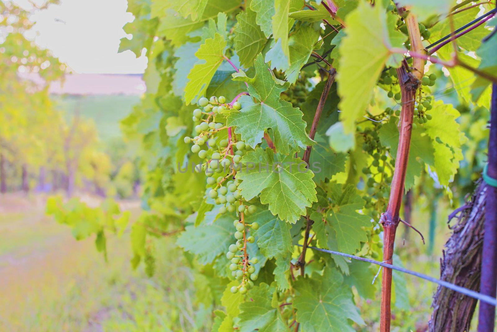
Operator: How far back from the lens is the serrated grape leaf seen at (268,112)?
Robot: Maybe 0.44 metres.
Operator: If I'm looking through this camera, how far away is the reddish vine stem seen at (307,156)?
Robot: Its depth is about 0.48 metres.
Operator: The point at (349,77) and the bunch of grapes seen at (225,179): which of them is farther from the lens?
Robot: The bunch of grapes seen at (225,179) is further.
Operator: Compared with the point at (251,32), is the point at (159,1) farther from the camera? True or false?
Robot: true
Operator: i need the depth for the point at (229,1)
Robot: It's about 0.60 metres away.
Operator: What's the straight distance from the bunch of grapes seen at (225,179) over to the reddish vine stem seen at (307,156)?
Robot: Roughly 0.09 metres in a straight line.
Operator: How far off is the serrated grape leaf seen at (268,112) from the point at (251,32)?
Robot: Looks like 0.11 metres.
